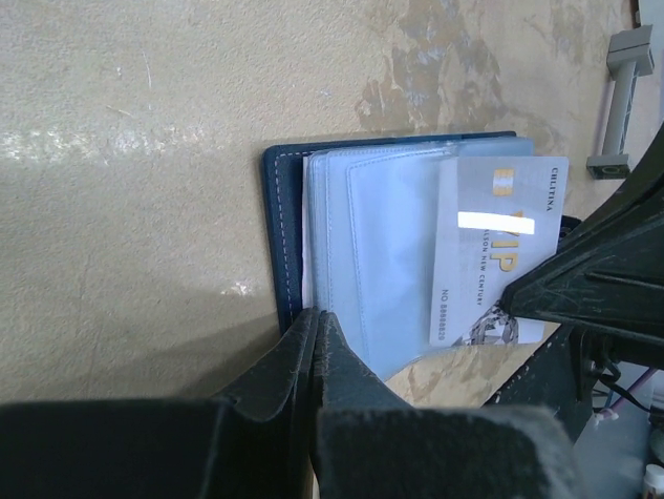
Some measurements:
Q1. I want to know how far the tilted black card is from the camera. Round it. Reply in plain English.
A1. I can't see the tilted black card here.

Q2. Do you see a silver-grey credit card anywhere? Return a boolean.
A2. True

Q3. The spot at (548, 443) closer than the spot at (602, 15)? Return a boolean.
A3. True

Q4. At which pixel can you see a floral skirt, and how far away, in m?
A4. I can't spot any floral skirt.

